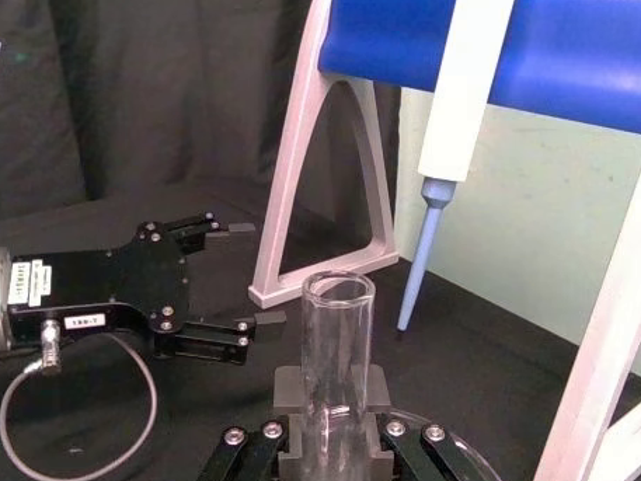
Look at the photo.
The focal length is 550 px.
1. Is the point at [467, 373] farther from the camera than the point at [581, 457]?
A. No
B. Yes
B
2. Is the point at [443, 115] farther from the camera than the point at [354, 126]?
A. No
B. Yes
A
3. Is the point at [368, 104] farther from the camera than the point at [178, 61]?
A. No
B. Yes
A
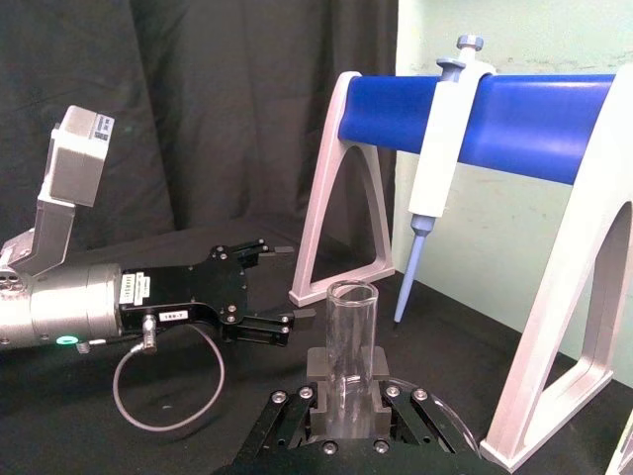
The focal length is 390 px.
4. Is the point at [564, 145] farther from the camera than the point at [234, 187]?
A. Yes
B. No
B
5. Is the point at [569, 398] farther from the camera than the point at [497, 251]?
A. No
B. Yes
A
6. Is the point at [274, 361] farther from the camera than the point at [374, 46]?
A. No
B. Yes
A
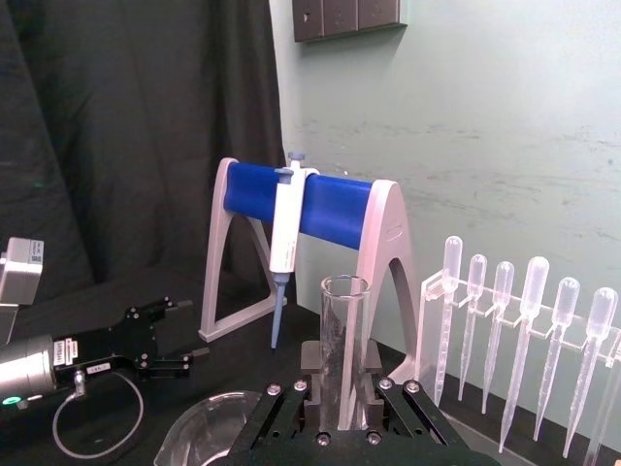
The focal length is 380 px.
7. Is the point at [160, 412] farther from the camera than the point at [201, 257]?
A. Yes
B. No
B
8. Is the point at [409, 259] farther from the camera than the point at [245, 389]?
A. No
B. Yes
A
9. Is the point at [81, 177] farther from the camera than the point at [299, 249]?
A. Yes
B. No
B
